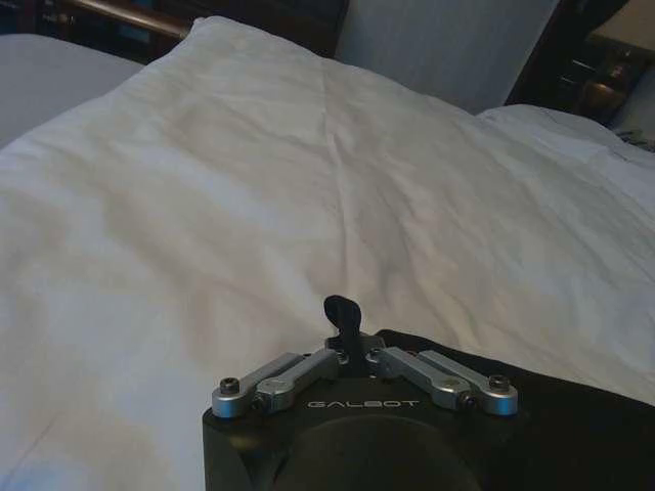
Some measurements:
As seen in the photo, which lies farther from the camera: pixel (430, 178) or pixel (203, 220)?
(a) pixel (203, 220)
(b) pixel (430, 178)

b

How far from the camera would you say pixel (150, 128) is?
(a) 16.2 inches
(b) 11.0 inches

a

pixel (212, 84) or pixel (534, 137) nearer to camera
(a) pixel (534, 137)
(b) pixel (212, 84)

b

Taking pixel (631, 391) as the closer one, how much farther is pixel (162, 17)?
(a) 110.7 inches
(b) 35.8 inches
(c) 63.0 inches
(d) 194.5 inches

b

